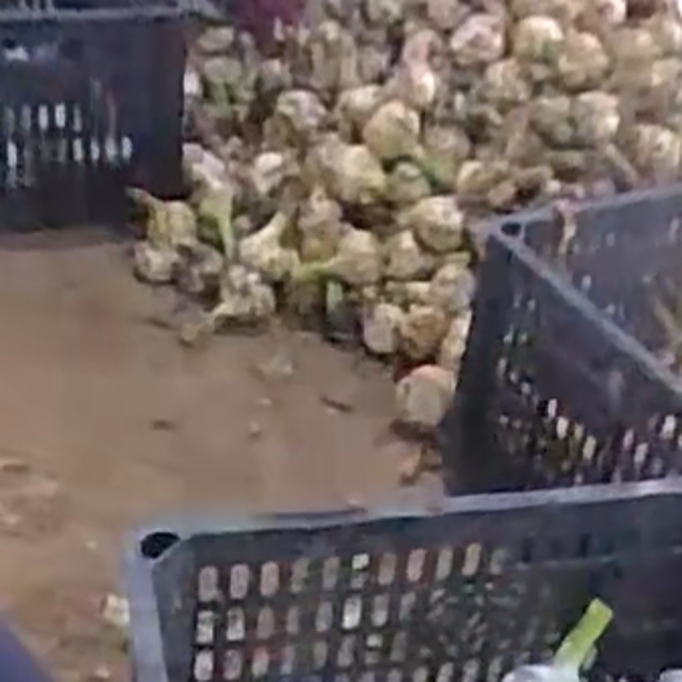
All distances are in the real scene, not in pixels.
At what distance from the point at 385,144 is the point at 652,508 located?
0.668 metres

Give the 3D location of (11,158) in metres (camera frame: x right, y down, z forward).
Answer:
(-0.327, -0.177, 1.335)

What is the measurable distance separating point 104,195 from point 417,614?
27.99 inches

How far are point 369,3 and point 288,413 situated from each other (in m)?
0.503

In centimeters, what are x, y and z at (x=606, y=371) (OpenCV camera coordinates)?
(21.0, 2.4, 102.0)

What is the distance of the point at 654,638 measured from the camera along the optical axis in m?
0.855

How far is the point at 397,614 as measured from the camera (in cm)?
79.1

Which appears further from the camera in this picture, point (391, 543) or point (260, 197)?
point (260, 197)

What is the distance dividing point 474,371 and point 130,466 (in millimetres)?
308

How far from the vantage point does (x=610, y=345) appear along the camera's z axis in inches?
39.76

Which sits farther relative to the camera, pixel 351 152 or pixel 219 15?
pixel 219 15

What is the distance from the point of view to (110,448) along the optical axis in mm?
1186

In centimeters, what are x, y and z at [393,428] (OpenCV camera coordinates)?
(4.8, 7.9, 116.6)

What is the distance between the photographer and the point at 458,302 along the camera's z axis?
1.235 meters

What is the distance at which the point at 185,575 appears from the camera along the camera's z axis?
727 mm

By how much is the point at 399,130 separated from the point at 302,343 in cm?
24.6

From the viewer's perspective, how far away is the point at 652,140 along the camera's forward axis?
52.21 inches

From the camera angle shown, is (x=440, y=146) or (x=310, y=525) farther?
(x=440, y=146)

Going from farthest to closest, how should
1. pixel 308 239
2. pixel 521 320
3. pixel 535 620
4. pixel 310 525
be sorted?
pixel 308 239
pixel 521 320
pixel 535 620
pixel 310 525

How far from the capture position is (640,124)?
1328mm

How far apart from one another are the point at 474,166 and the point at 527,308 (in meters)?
0.262

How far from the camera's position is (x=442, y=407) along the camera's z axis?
1152 mm

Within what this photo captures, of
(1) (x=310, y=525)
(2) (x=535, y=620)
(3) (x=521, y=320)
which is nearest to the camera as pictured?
(1) (x=310, y=525)
